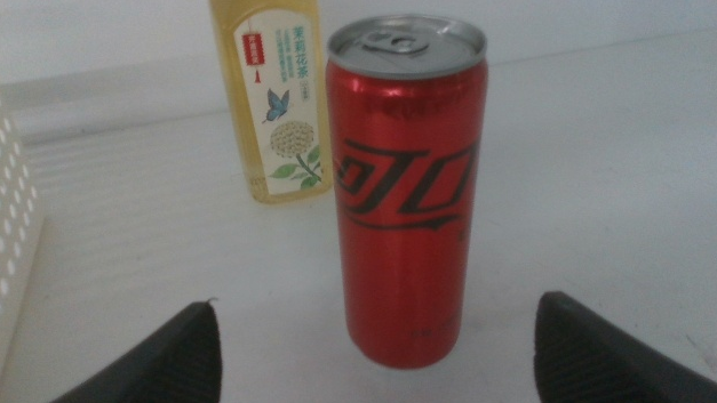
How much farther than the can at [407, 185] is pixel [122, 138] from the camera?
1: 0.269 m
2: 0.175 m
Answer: 1
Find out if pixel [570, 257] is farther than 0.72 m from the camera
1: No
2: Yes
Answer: 1
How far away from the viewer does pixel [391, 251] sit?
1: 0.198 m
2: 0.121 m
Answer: 1
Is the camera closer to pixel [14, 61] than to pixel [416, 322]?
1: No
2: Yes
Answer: 1
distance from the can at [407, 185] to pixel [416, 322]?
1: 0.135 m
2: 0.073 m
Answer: 2
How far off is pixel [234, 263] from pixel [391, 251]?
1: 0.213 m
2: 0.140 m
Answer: 2
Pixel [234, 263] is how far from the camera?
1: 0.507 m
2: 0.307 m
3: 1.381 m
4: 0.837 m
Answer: 2
